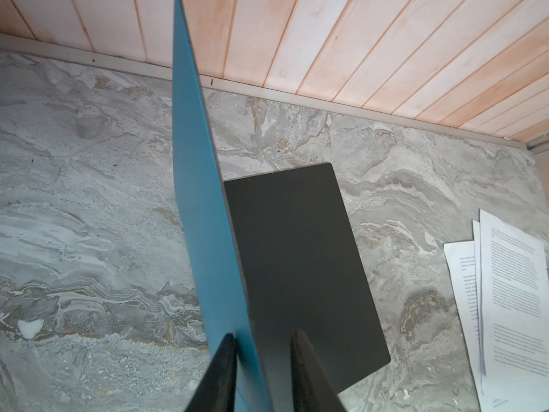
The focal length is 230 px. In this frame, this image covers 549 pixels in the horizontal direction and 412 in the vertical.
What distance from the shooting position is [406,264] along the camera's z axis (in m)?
0.41

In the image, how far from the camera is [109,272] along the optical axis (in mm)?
258

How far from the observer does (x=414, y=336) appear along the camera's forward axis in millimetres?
382

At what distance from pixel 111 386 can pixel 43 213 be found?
0.637 feet

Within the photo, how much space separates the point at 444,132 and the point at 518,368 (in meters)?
0.46

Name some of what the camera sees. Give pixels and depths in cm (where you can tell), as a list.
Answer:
- grey marbled desk (47, 214): 24.9 cm
- files (511, 292): 48.8 cm
- thin flat folder (197, 214)

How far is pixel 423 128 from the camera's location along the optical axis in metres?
0.53

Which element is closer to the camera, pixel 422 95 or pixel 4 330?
pixel 4 330

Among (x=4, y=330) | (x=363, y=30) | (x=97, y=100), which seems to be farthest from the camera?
(x=363, y=30)

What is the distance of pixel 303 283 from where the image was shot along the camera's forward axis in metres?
0.33

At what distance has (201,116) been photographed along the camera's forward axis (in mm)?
86

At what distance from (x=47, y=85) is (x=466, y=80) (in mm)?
660

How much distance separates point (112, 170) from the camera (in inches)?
11.12

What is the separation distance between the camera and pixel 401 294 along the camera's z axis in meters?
0.39

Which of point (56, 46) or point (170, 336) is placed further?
point (56, 46)

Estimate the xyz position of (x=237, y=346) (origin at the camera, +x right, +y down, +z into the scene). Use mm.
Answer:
(-15, 53, 91)

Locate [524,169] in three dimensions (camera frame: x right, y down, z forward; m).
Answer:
(0.617, -0.083, 0.605)

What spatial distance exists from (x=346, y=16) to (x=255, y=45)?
0.415ft
